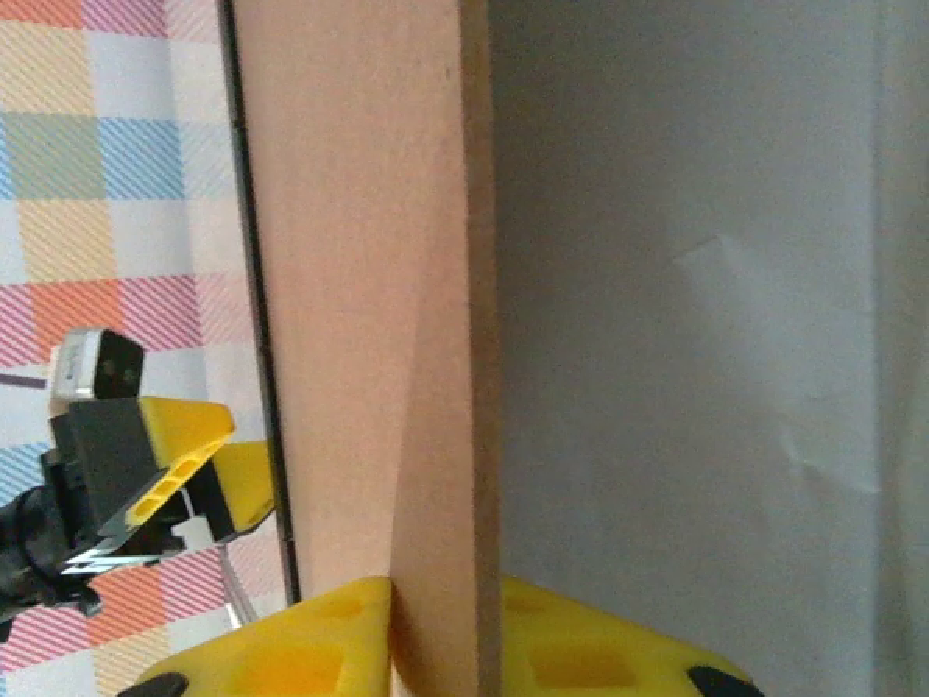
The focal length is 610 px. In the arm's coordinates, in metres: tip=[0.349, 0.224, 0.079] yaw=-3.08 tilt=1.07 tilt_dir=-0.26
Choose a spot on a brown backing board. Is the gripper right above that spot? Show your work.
Brown backing board: at (365, 91)
Where the gripper would land: (718, 511)
Error right in the picture ≈ -0.008 m
Error up in the picture ≈ 0.076 m
Picture right, in the arm's axes = (cos(yaw), sin(yaw)) = (cos(-3.08), sin(-3.08)) = (-0.998, -0.062)
Picture up, in the arm's axes = (-sin(yaw), cos(yaw)) = (0.062, -0.998)
Move = error right × picture right + error up × picture up = -0.008 × (-0.998, -0.062) + 0.076 × (0.062, -0.998) = (0.013, -0.075) m
Target = tip + move = (0.349, 0.224) + (0.013, -0.075) = (0.362, 0.149) m
Distance to move = √(0.013² + (-0.075)²) = 0.076 m
Lined up (within 0.02 m)? 0.076 ≥ 0.02, so no
